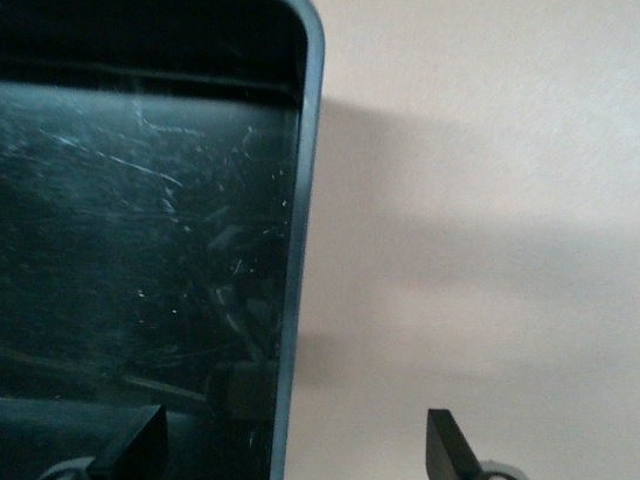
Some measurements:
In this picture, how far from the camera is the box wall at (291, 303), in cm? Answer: about 12.0cm
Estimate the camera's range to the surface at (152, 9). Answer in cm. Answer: about 12.3cm
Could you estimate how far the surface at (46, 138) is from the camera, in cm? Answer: about 20.2cm
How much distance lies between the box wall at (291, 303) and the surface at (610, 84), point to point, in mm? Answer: about 176mm
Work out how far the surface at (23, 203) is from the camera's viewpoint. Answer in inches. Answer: about 8.2in
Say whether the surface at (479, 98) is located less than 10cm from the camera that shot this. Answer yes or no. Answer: no
